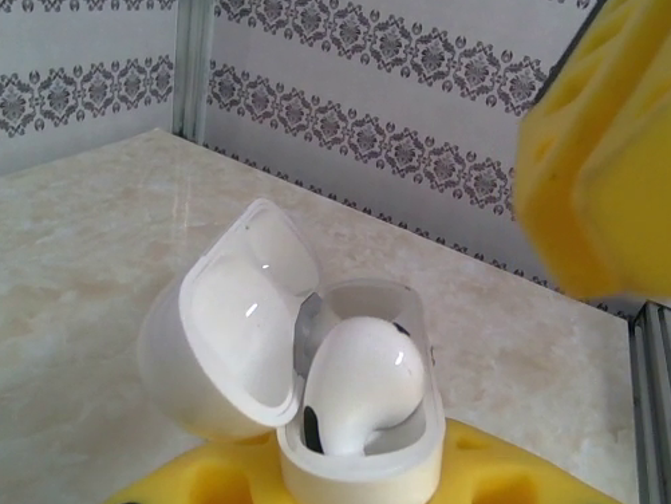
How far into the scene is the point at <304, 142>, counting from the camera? roughly 799 mm
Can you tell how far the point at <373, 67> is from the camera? roughly 709 mm
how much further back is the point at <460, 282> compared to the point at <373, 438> roughly 549 mm
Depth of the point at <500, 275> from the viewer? roughly 646 mm
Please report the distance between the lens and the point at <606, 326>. roughly 596 mm
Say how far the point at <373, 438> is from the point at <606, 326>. roughly 618 mm
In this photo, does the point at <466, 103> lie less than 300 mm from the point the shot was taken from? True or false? false
